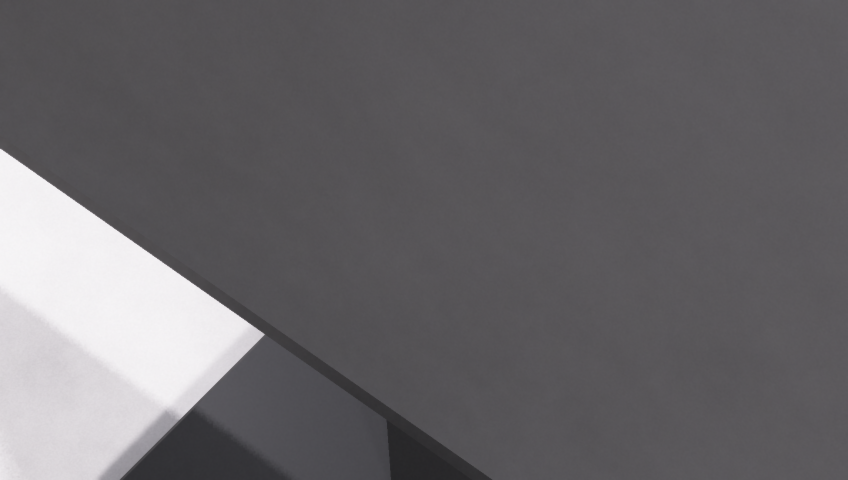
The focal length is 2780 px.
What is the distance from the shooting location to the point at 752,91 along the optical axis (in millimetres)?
663

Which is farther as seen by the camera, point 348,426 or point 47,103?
point 348,426

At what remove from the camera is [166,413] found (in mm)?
1051

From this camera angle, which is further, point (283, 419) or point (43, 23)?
point (283, 419)

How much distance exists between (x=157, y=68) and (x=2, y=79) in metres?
0.112

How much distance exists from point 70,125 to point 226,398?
138mm

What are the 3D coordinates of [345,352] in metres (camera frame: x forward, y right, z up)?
(0.933, -0.026, -0.038)

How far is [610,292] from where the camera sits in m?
0.779

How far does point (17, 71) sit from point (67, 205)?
155 millimetres

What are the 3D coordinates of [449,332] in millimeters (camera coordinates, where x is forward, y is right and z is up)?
(868, 8, -29)

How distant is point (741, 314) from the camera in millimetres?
739

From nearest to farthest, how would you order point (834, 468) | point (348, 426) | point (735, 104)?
1. point (735, 104)
2. point (834, 468)
3. point (348, 426)

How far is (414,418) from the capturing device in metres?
0.932

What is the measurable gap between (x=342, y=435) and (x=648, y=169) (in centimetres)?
33.7

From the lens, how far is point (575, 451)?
0.865 metres

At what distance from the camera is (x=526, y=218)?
78.3cm

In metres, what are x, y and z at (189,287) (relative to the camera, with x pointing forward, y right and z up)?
(1.083, -0.091, -0.019)

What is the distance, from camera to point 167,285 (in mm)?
1084

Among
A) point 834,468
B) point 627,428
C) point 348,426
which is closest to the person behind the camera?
point 834,468

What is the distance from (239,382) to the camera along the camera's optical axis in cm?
104.6

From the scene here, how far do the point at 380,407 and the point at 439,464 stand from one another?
39 millimetres

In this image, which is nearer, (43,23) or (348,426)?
(43,23)

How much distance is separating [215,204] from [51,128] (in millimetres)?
84
